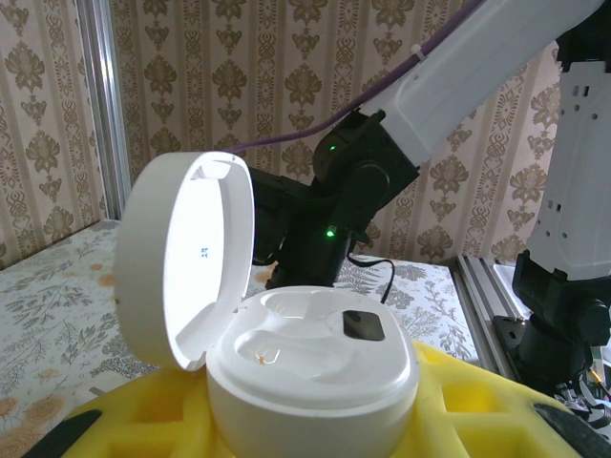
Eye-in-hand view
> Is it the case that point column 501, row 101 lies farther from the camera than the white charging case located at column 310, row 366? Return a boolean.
True
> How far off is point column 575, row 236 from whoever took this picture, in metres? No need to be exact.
~0.34 m.
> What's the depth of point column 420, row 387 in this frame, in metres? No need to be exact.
~0.07 m.
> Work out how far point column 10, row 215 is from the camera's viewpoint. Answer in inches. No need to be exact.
~23 in.
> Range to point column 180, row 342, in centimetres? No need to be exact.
~7 cm.
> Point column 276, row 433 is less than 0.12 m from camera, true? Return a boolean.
True
